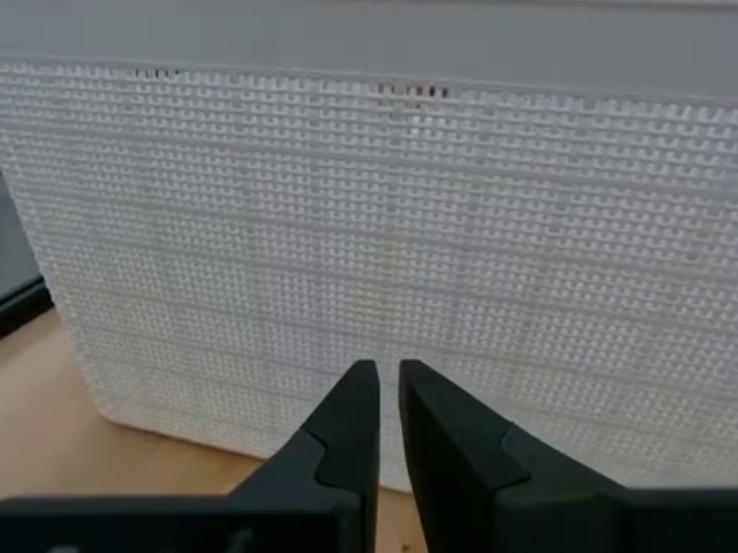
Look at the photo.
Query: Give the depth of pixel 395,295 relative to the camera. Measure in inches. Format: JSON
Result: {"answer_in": 7.7}
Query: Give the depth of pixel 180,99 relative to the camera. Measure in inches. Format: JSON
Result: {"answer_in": 6.8}
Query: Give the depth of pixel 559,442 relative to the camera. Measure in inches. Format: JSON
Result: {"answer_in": 8.5}
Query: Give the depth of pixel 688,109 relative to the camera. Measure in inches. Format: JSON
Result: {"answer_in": 5.7}
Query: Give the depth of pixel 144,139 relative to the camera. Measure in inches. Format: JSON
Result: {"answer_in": 7.2}
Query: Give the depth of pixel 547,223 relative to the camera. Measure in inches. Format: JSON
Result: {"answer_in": 6.6}
